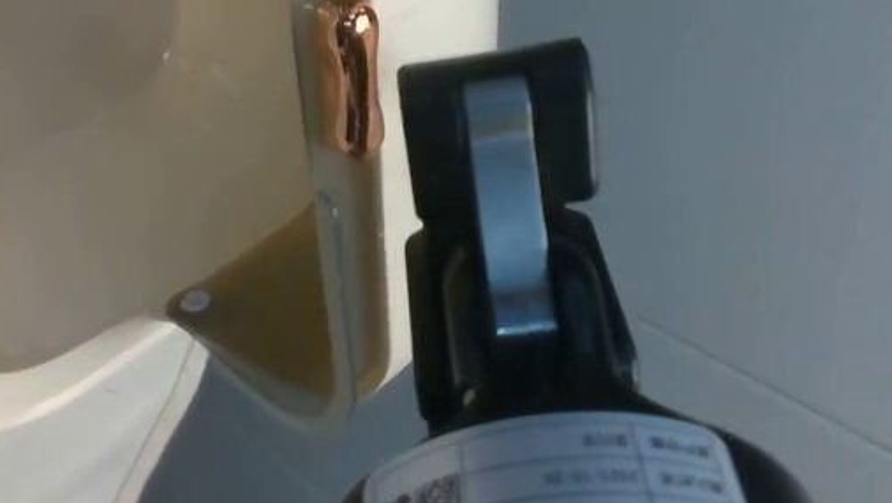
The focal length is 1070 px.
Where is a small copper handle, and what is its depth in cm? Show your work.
Position in the image: (346, 20)
Edges: (321, 77), (376, 74)
Span in pixels = sqrt((376 - 321)**2 + (77 - 74)**2) = 55 px
Actual span ~ 1.3 cm
Depth = focal length * actual span / span in pixels = 1070 * 1.3 / 55 = 25.3 cm
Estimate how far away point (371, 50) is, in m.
0.258
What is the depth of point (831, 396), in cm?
105.0
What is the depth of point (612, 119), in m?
1.129
